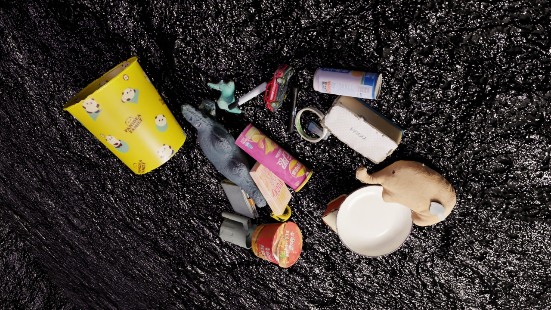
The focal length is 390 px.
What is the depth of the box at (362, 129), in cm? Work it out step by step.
Edge pixels: (331, 105), (395, 150)
True size ≈ 17.3 cm
Apparent size = √((395 − 331)² + (150 − 105)²) = 78 px
Distance = focal length × true size ÷ apparent size = 390 × 17.3 ÷ 78 = 86.5 cm
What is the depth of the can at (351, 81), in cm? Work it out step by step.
Edge pixels: (313, 78), (380, 86)
True size ≈ 14.3 cm
Apparent size = √((380 − 313)² + (86 − 78)²) = 67 px
Distance = focal length × true size ÷ apparent size = 390 × 14.3 ÷ 67 = 83.2 cm
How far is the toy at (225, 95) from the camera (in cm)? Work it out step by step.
Edge pixels: (222, 79), (231, 112)
True size ≈ 8.7 cm
Apparent size = √((231 − 222)² + (112 − 79)²) = 34 px
Distance = focal length × true size ÷ apparent size = 390 × 8.7 ÷ 34 = 99.8 cm
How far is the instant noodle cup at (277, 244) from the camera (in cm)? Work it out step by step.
Edge pixels: (251, 244), (302, 244)
True size ≈ 15.8 cm
Apparent size = 302 − 251 = 51 px
Distance = focal length × true size ÷ apparent size = 390 × 15.8 ÷ 51 = 120.8 cm
